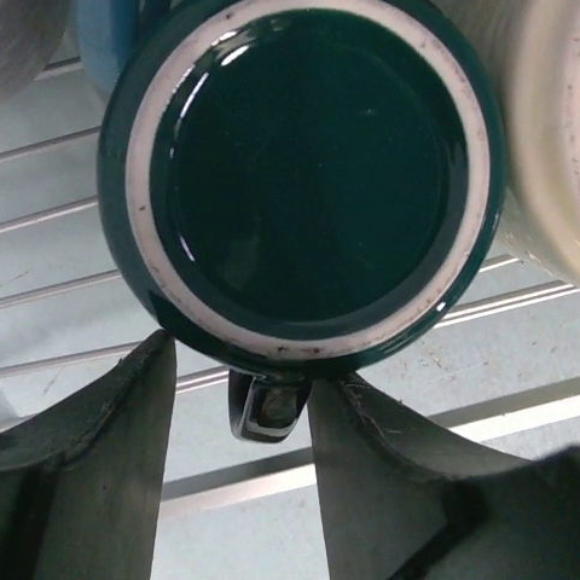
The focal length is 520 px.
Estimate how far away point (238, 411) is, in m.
0.14
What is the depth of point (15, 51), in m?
0.14
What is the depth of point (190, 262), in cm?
10.0
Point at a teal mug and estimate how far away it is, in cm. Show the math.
Position in the image: (301, 154)
Edges: (134, 291), (469, 47)
Apparent size = √((469 − 134)² + (291 − 47)²) = 414 px
Actual size ≈ 7.8 cm
Distance from the camera = focal length × actual size ÷ apparent size = 520 × 7.8 ÷ 414 = 9.8 cm
